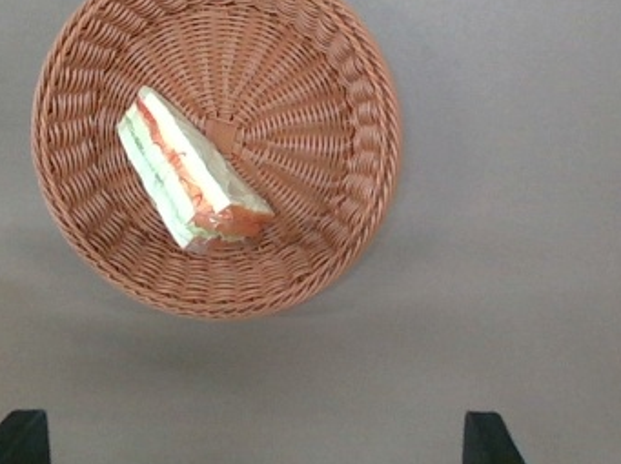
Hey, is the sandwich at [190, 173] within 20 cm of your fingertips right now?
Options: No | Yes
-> No
